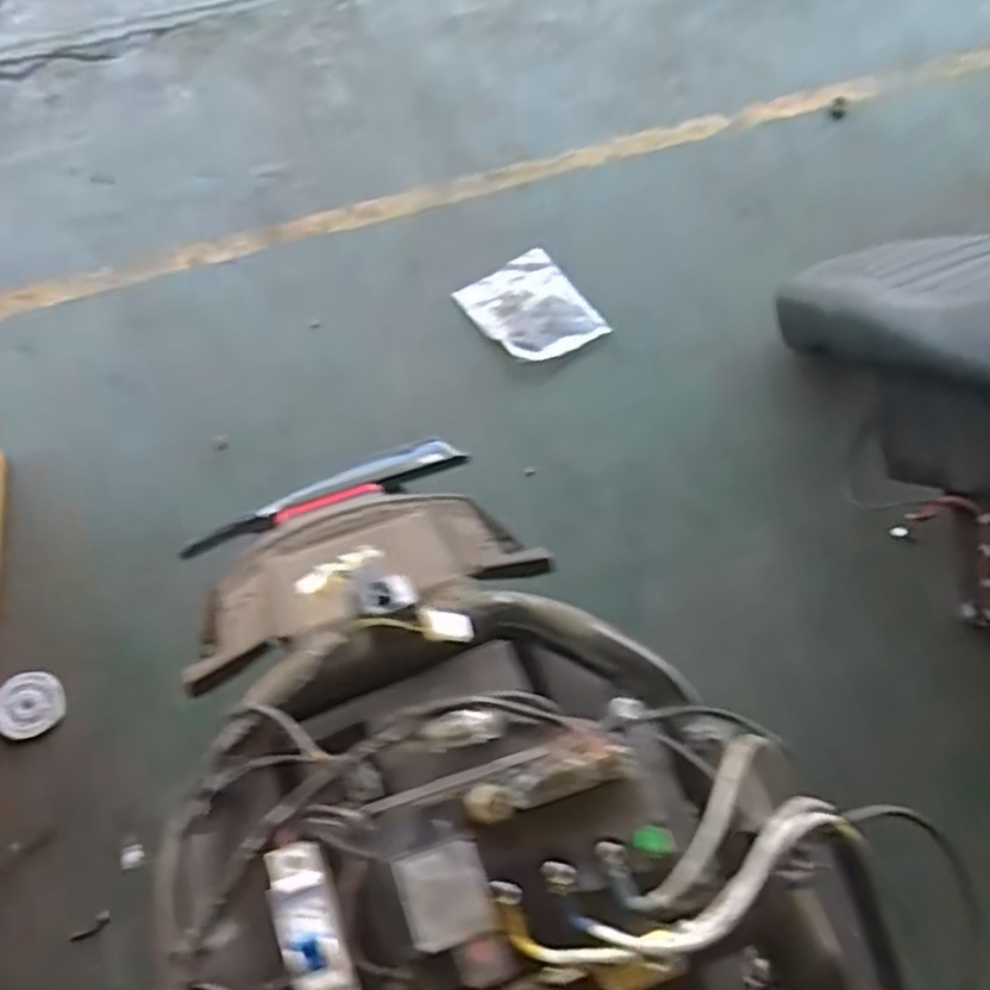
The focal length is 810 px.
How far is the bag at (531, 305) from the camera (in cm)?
135.7
